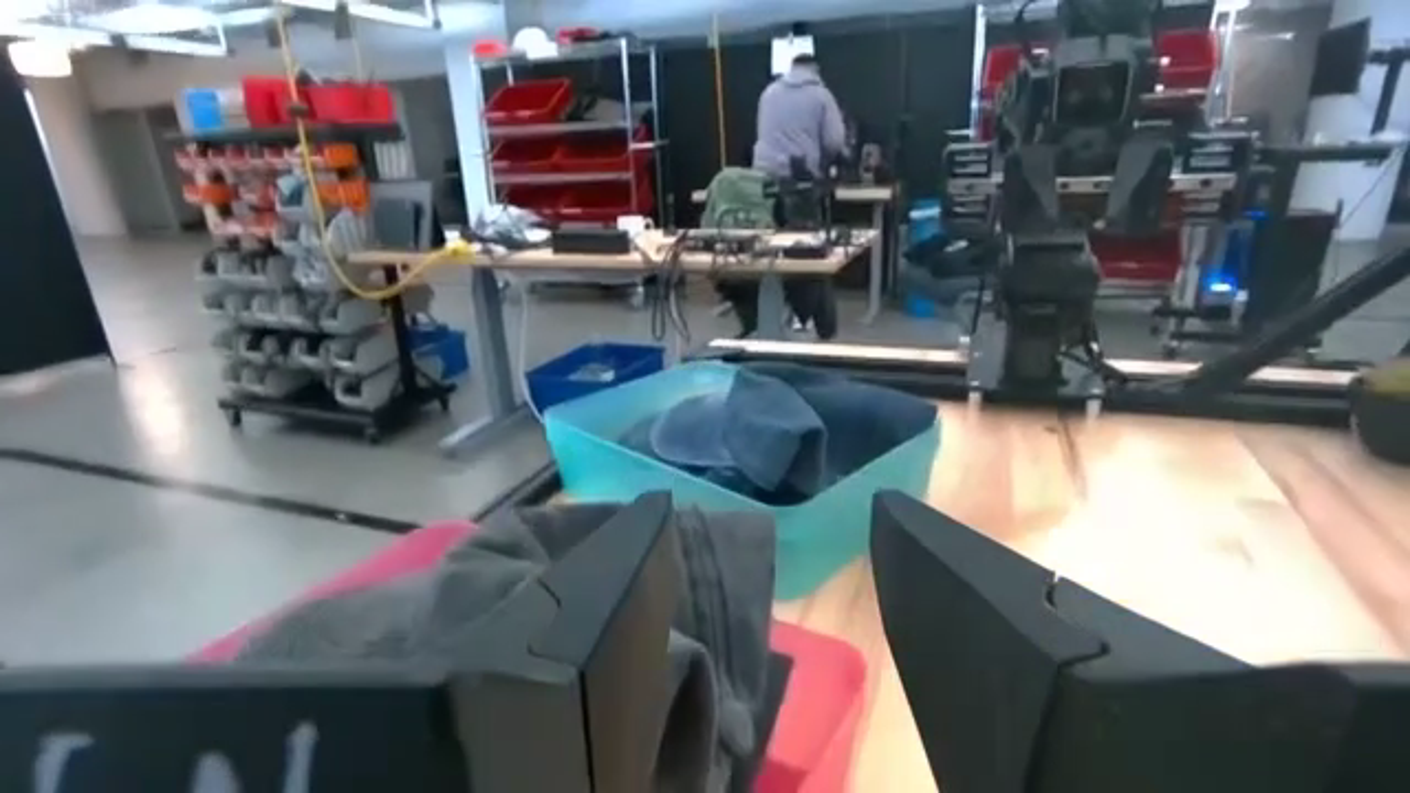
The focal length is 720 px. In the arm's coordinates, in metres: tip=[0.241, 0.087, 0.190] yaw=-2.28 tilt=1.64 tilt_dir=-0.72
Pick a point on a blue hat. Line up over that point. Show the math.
Blue hat: pixel (747, 430)
Spot straight below the gripper: below the image
Offset right in the image ≈ 0.011 m
Offset up in the image ≈ 0.330 m
Image right, in the arm's axes = (cos(yaw), sin(yaw)) = (cos(-2.28), sin(-2.28)) = (-0.651, -0.759)
Image up, in the arm's axes = (-sin(yaw), cos(yaw)) = (0.759, -0.651)
Move = offset right × image right + offset up × image up = 0.011 × (-0.651, -0.759) + 0.330 × (0.759, -0.651) = (0.243, -0.223) m
New position = tip + move = (0.241, 0.087) + (0.243, -0.223) = (0.484, -0.136) m
Distance to move = √(0.243² + (-0.223)²) = 0.330 m
Lined up before the move (within 0.02 m)? 0.330 ≥ 0.02, so no
